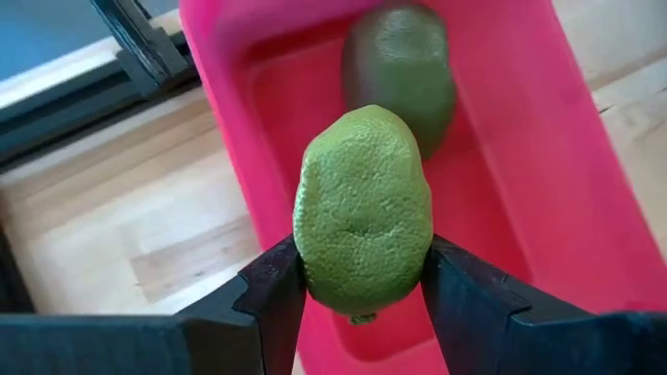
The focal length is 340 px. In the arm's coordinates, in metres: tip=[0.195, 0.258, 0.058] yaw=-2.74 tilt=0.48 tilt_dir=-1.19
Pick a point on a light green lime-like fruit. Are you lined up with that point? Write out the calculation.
Light green lime-like fruit: at (363, 208)
Going straight down, the gripper lands at: (366, 249)
Error right in the picture: about -0.003 m
Error up in the picture: about 0.012 m
Picture right, in the arm's axes = (cos(yaw), sin(yaw)) = (cos(-2.74), sin(-2.74)) = (-0.920, -0.391)
Picture up, in the arm's axes = (-sin(yaw), cos(yaw)) = (0.391, -0.920)
Move = error right * picture right + error up * picture up = -0.003 * (-0.920, -0.391) + 0.012 * (0.391, -0.920) = (0.007, -0.010) m
Target = tip + move = (0.195, 0.258) + (0.007, -0.010) = (0.202, 0.248) m
Length of the move = sqrt(0.007^2 + (-0.010)^2) = 0.012 m
Lined up (within 0.02 m)? 0.012 < 0.02, so yes
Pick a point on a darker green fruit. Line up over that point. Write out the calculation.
Darker green fruit: at (401, 72)
Going straight down, the gripper lands at: (366, 249)
Error right in the picture: about 0.017 m
Error up in the picture: about 0.071 m
Picture right, in the arm's axes = (cos(yaw), sin(yaw)) = (cos(-2.74), sin(-2.74)) = (-0.920, -0.391)
Picture up, in the arm's axes = (-sin(yaw), cos(yaw)) = (0.391, -0.920)
Move = error right * picture right + error up * picture up = 0.017 * (-0.920, -0.391) + 0.071 * (0.391, -0.920) = (0.012, -0.072) m
Target = tip + move = (0.195, 0.258) + (0.012, -0.072) = (0.207, 0.186) m
Length of the move = sqrt(0.012^2 + (-0.072)^2) = 0.073 m
Lined up before the move (within 0.02 m)? 0.073 >= 0.02, so no
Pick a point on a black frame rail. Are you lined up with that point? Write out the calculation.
Black frame rail: at (146, 47)
Going straight down, the gripper lands at: (366, 249)
Error right in the picture: about -0.099 m
Error up in the picture: about 0.093 m
Picture right, in the arm's axes = (cos(yaw), sin(yaw)) = (cos(-2.74), sin(-2.74)) = (-0.920, -0.391)
Picture up, in the arm's axes = (-sin(yaw), cos(yaw)) = (0.391, -0.920)
Move = error right * picture right + error up * picture up = -0.099 * (-0.920, -0.391) + 0.093 * (0.391, -0.920) = (0.127, -0.047) m
Target = tip + move = (0.195, 0.258) + (0.127, -0.047) = (0.322, 0.211) m
Length of the move = sqrt(0.127^2 + (-0.047)^2) = 0.135 m
Lined up (within 0.02 m)? 0.135 >= 0.02, so no
